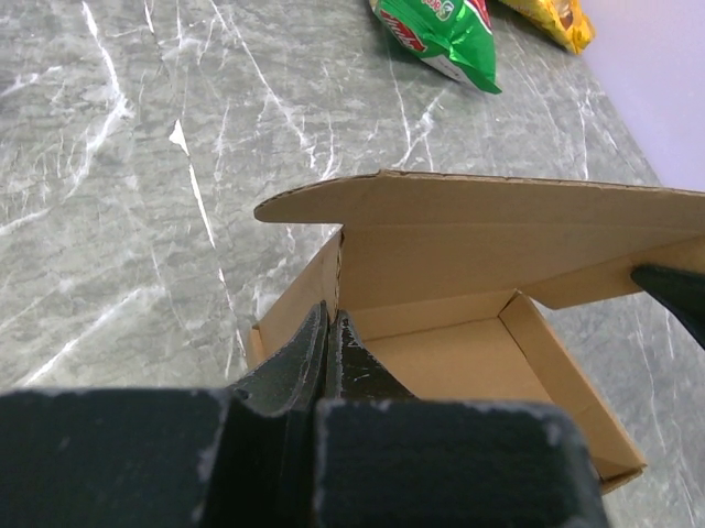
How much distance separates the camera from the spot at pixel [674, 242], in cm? 22
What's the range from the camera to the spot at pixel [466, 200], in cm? 15
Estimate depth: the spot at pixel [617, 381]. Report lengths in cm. 38
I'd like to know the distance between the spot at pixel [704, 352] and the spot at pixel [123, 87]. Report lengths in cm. 59
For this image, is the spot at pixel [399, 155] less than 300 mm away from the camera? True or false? false
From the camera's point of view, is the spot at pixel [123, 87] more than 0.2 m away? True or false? true
